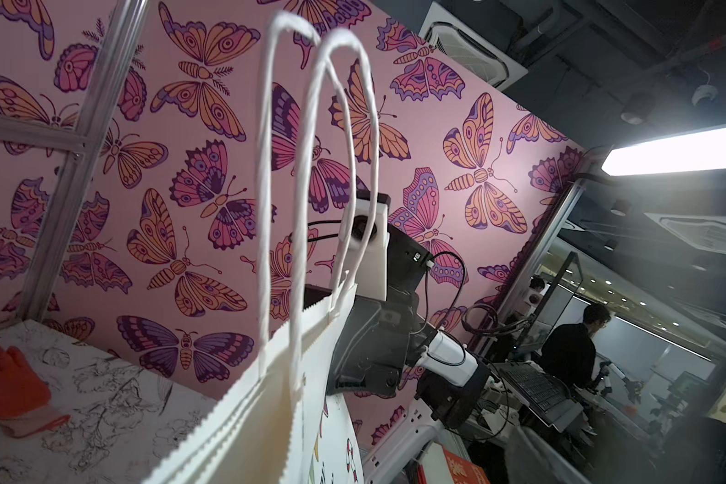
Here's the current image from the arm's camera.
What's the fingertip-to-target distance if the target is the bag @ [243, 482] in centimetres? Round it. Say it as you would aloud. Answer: Four centimetres.
